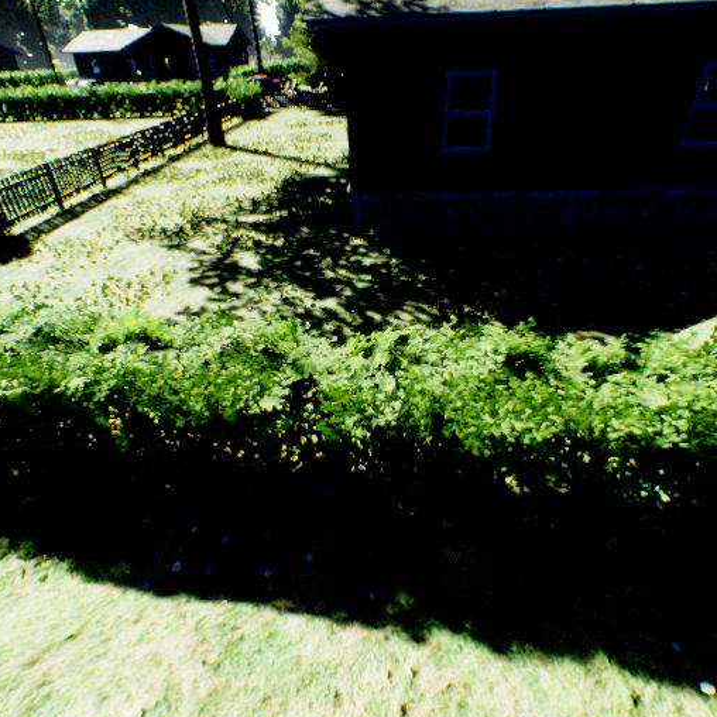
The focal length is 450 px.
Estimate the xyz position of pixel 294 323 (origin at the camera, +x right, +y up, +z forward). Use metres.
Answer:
(-0.63, 0.35, 4.37)

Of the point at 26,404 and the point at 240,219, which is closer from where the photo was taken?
the point at 26,404

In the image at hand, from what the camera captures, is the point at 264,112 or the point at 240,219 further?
the point at 264,112

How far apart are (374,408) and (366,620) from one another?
68.4 inches

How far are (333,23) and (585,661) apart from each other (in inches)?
364

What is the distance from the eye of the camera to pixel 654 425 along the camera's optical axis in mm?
3390

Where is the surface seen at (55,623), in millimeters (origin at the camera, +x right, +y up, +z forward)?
(-2277, -1968, 3547)

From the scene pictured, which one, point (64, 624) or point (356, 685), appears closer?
point (356, 685)

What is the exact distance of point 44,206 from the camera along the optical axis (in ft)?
43.0

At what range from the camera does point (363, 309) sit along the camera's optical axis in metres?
8.15

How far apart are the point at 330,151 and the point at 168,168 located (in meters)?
6.97

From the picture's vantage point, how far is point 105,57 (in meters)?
55.6

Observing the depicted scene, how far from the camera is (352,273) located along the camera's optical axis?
30.9 ft

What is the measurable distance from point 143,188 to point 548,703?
17.5m

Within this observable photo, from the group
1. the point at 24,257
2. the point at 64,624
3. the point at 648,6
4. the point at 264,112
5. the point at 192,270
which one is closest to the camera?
the point at 64,624

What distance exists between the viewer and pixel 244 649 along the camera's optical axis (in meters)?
3.41

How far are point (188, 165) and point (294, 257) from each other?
37.9 feet

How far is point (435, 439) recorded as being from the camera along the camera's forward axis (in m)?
3.72

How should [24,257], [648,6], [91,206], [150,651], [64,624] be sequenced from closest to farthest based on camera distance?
1. [150,651]
2. [64,624]
3. [648,6]
4. [24,257]
5. [91,206]

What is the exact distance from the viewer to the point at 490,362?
384cm

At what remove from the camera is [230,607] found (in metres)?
3.86

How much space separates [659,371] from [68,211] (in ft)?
52.6

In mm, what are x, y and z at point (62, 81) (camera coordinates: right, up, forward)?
(-46578, 43858, 67826)
